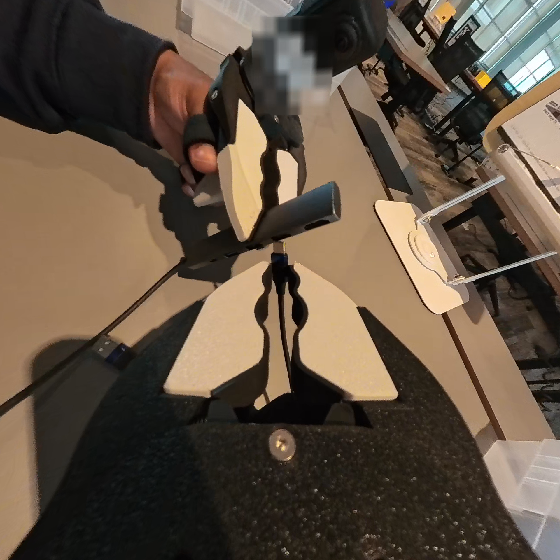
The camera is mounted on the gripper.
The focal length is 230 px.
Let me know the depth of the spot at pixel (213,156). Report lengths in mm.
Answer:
152 mm
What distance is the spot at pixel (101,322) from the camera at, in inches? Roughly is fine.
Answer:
7 in
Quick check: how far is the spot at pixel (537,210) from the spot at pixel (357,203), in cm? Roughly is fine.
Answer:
25 cm
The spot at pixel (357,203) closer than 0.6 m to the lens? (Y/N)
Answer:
Y
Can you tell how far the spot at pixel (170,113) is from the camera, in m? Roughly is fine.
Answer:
0.18 m
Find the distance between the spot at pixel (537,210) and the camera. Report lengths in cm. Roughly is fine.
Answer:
33 cm
